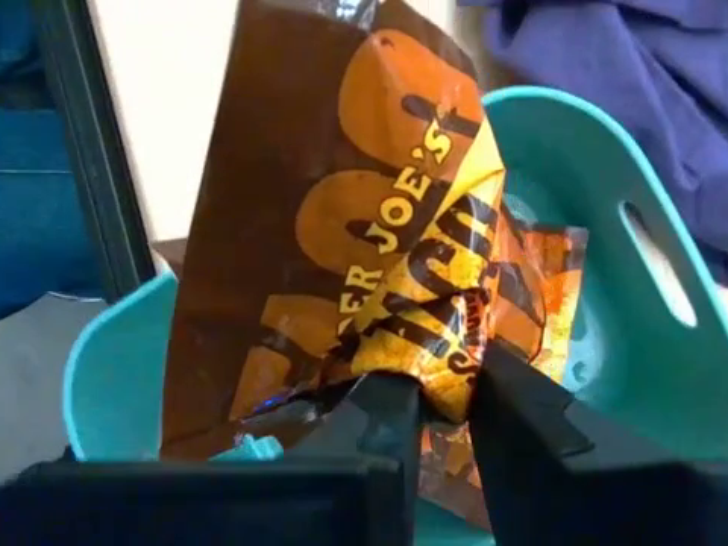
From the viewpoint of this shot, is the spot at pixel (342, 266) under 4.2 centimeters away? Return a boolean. False
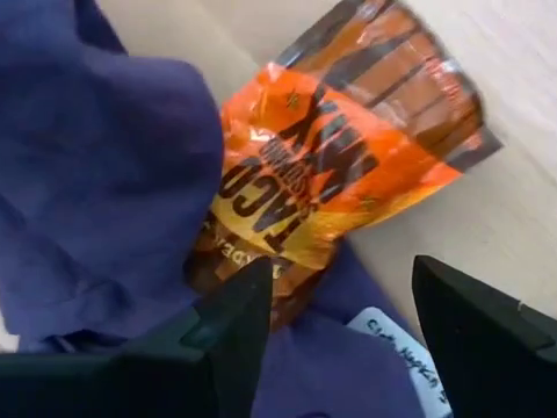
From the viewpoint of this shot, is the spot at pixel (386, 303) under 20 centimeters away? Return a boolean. True
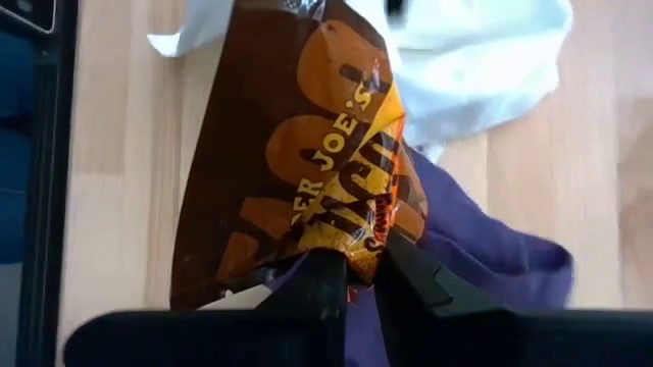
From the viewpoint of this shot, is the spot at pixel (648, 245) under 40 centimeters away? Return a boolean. True
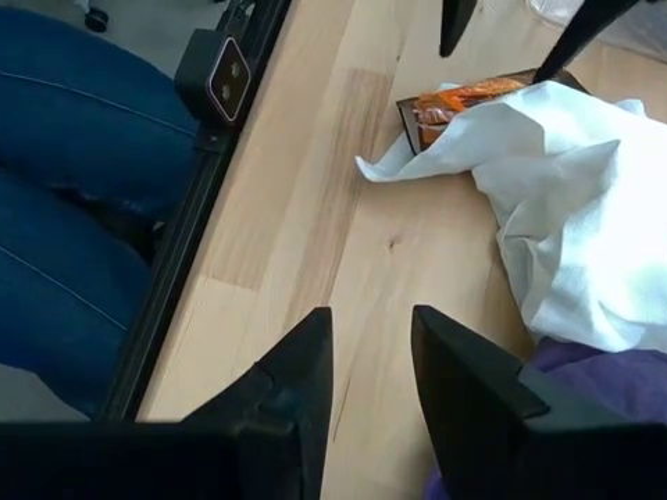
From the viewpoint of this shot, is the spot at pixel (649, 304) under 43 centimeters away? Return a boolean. True
